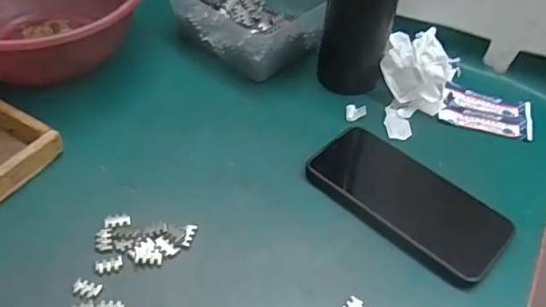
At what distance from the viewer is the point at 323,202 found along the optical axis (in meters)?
0.447

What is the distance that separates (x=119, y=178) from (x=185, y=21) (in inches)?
8.37

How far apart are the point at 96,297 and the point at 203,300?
0.074 metres

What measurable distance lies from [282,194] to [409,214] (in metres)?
0.106

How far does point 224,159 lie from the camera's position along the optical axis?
48.1cm

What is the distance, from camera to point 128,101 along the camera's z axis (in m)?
0.548

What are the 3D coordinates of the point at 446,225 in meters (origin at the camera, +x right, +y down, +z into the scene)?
(0.138, 0.057, 0.427)

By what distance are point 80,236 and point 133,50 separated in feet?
0.838

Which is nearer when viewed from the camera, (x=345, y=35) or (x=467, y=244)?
(x=467, y=244)

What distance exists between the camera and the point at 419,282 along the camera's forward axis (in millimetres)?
399

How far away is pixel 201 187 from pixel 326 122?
141 mm

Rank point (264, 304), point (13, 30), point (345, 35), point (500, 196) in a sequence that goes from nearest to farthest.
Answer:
point (264, 304)
point (500, 196)
point (345, 35)
point (13, 30)

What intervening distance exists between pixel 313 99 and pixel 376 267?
8.08 inches

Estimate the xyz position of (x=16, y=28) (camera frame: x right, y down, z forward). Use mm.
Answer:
(-277, -136, 581)

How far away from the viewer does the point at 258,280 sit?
1.296 feet

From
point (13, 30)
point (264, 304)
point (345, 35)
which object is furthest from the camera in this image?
point (13, 30)

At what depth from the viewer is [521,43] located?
556 mm

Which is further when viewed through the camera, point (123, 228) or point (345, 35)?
point (345, 35)

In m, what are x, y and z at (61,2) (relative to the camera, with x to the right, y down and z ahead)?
(-0.237, -0.169, 0.600)

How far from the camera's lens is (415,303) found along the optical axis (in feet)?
1.263

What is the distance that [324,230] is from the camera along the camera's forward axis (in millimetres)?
426

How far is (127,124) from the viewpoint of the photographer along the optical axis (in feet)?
1.686

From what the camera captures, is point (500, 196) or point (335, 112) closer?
point (500, 196)
